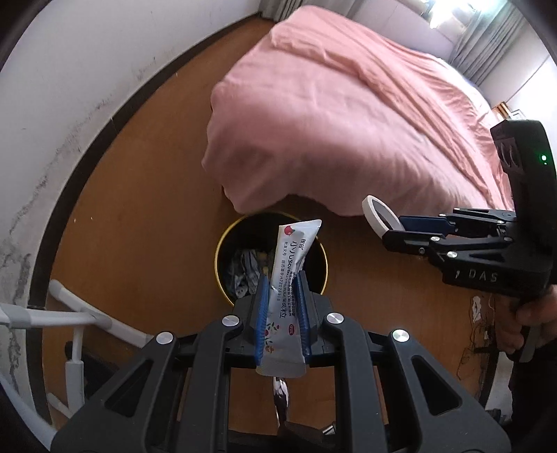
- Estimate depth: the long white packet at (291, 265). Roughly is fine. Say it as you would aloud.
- One hundred thirty-four millimetres.
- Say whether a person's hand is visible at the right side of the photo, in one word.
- Yes
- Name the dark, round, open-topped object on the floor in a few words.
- A trash bin
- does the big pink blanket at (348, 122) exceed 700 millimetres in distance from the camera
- Nope.
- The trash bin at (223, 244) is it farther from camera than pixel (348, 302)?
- Nope.
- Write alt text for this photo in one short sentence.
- A gripper holds a white packet above a dark bin on a brown floor, beside a bed with a pink cover.
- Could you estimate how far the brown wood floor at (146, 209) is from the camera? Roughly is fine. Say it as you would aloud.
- Six hundred twenty-nine millimetres.
